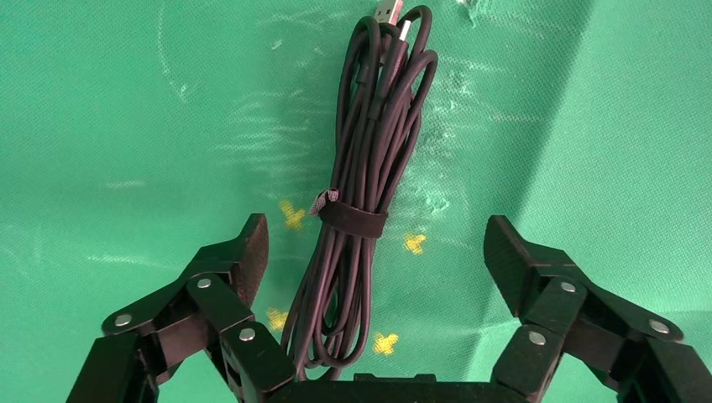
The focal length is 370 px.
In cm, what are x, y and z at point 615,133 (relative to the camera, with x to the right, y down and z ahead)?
(12.3, -3.4, 17.3)

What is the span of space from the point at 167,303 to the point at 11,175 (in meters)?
0.151

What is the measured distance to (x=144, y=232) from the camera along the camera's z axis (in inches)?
7.49

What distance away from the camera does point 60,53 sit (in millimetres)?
165

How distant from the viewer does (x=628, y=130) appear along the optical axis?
0.172m

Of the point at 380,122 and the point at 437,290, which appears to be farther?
the point at 437,290

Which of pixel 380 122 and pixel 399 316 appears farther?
pixel 399 316

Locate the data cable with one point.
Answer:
(361,193)

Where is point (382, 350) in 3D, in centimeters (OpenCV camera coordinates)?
(1.5, 8.2, 20.8)

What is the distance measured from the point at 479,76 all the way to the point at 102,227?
0.663 feet

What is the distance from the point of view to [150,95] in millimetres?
170

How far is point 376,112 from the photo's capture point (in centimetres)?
14.2

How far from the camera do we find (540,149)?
17.4 cm

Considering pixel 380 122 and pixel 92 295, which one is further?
pixel 92 295

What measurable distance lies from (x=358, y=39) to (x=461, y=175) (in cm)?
7.9

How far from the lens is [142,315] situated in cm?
9.6

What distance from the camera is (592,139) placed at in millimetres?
173

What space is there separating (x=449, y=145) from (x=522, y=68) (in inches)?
1.83
